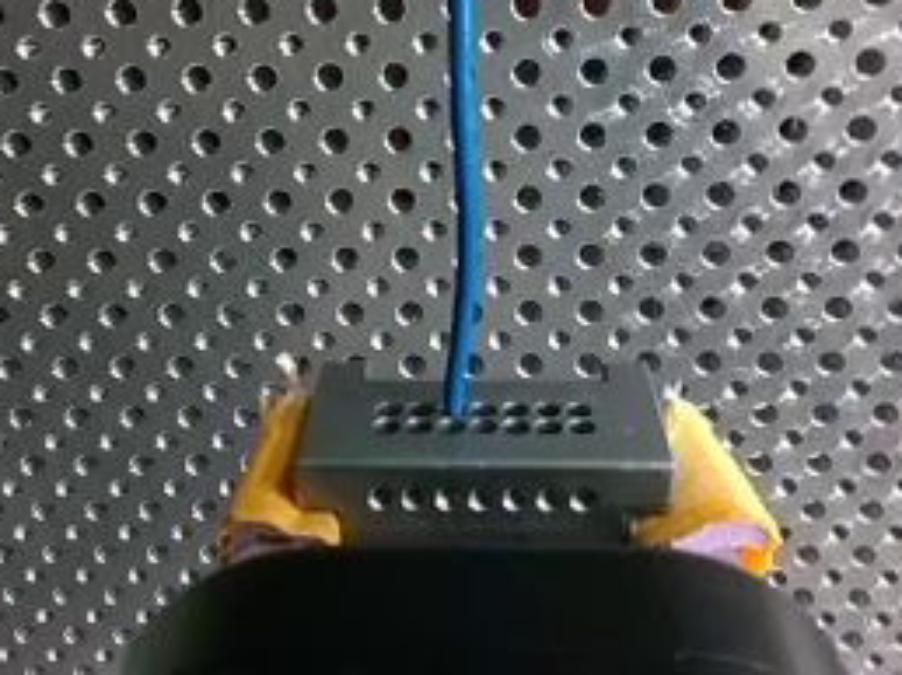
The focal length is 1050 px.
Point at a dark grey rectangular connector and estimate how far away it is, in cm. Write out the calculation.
Location: (540, 470)
Opposite edges: (302, 452), (669, 452)
Size in pixels = 669 - 302 = 367 px
True size ~ 4.0 cm
Depth = focal length * true size / size in pixels = 1050 * 4.0 / 367 = 11.4 cm
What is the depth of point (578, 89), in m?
0.318
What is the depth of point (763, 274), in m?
0.341
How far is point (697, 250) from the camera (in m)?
0.338
